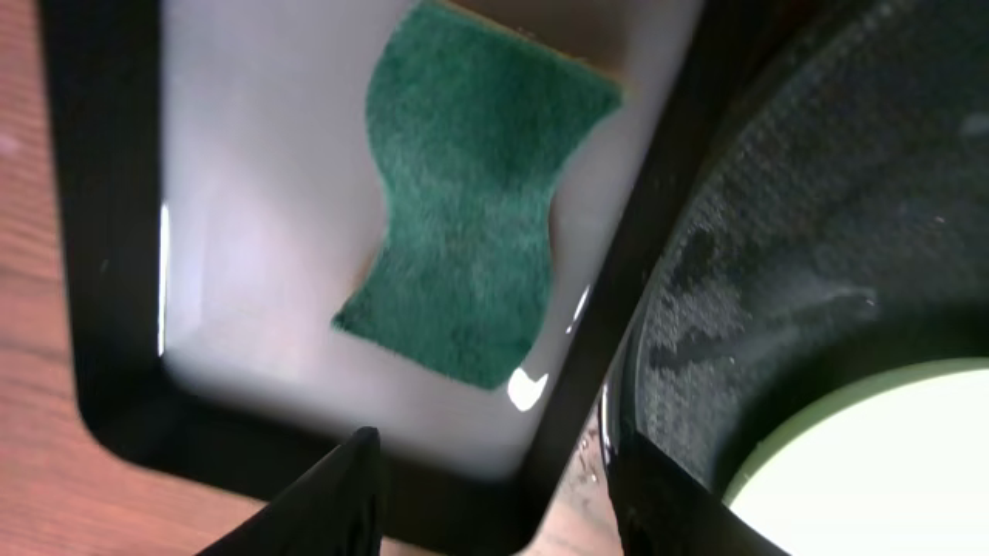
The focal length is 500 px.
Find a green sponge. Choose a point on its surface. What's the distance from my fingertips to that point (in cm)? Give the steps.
Where the fingertips would meet: pixel (493, 456), depth ≈ 9.5 cm
Green sponge: pixel (486, 105), depth ≈ 14.3 cm
Ahead = object depth − fingertip depth = 14.3 − 9.5 = 4.8 cm
Right of the fingertips ≈ -0.3 cm
Down from the fingertips ≈ -8.3 cm
Total distance = √(ahead² + right² + down²) = √(4.8² + (-0.3)² + (-8.3)²) = 9.6 cm
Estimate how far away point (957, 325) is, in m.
0.184
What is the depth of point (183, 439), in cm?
21.7
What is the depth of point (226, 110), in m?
0.178
